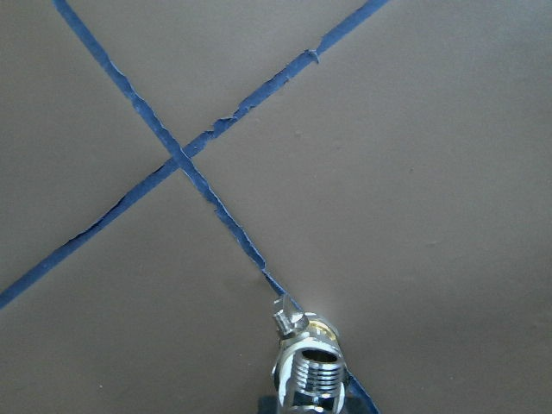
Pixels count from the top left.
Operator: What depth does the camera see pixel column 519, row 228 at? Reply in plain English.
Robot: I'd say 28.5 centimeters.
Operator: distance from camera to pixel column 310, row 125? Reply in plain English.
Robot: Around 29.7 centimeters.
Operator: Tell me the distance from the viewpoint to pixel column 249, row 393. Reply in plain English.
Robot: It's roughly 29.6 centimeters from the lens.
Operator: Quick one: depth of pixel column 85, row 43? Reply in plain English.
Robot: It's 31.0 centimeters away.
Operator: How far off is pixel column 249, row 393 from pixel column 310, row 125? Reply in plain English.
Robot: Around 20.5 centimeters.
